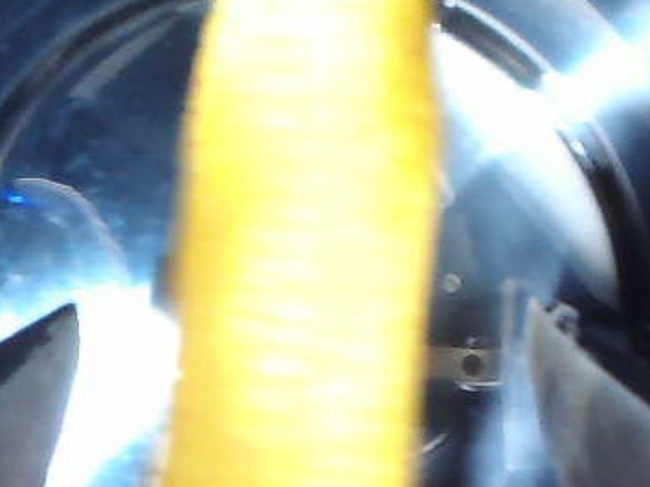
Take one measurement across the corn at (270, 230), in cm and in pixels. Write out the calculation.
Physical size: about 3.2 cm
Edge pixels: (177, 225), (434, 240)
Apparent size = sqrt((434 - 177)^2 + (240 - 225)^2) = 257 px
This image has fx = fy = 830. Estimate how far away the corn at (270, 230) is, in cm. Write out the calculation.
Distance from the camera = focal length * physical size / apparent size = 830 * 3.2 / 257 = 10.3 cm
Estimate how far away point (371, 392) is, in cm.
9.6
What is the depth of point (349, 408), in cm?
9.5
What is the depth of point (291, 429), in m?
0.093
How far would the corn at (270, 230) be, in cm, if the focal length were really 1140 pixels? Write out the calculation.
Distance from the camera = focal length * physical size / apparent size = 1140 * 3.2 / 257 = 14.2 cm
